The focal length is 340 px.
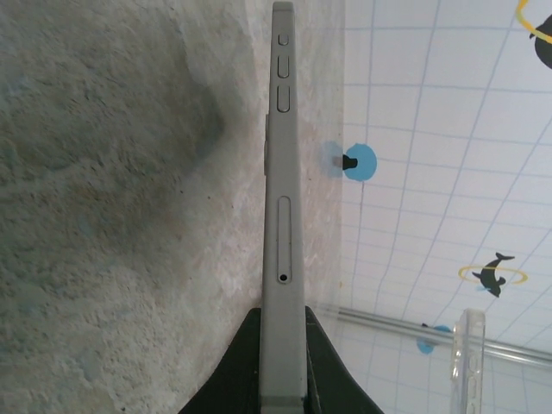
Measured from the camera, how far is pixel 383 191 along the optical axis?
63.6 centimetres

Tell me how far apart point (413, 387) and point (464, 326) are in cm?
85.9

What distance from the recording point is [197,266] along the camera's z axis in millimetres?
149

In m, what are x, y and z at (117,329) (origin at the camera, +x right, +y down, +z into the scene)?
(-0.049, 0.038, 0.105)

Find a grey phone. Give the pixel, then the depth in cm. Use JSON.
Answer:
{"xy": [283, 173], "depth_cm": 8.9}

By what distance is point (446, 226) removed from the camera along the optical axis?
2.160ft

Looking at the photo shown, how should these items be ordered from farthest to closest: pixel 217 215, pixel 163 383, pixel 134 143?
pixel 217 215 > pixel 163 383 > pixel 134 143

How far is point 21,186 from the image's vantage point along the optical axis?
0.071 meters

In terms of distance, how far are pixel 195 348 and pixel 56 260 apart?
0.094m

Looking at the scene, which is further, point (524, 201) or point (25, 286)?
point (524, 201)

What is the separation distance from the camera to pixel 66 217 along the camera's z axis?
0.082 metres

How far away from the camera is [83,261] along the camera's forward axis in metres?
0.089

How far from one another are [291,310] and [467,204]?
24.84 inches

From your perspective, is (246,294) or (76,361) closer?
(76,361)

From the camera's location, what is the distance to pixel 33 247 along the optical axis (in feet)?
0.247

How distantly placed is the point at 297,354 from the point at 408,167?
0.564m

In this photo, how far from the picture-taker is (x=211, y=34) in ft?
0.435

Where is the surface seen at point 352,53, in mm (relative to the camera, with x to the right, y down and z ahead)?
(105, -211, 455)
